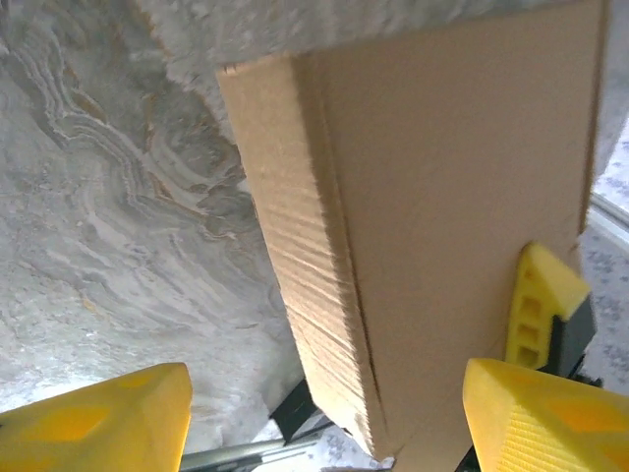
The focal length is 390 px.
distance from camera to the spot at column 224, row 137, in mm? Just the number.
188
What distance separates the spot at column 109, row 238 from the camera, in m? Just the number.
0.190
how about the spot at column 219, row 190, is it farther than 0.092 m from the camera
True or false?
true
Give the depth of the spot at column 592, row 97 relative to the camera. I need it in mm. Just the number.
205
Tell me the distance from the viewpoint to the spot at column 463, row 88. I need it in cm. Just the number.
12.9
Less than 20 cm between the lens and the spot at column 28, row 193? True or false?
true
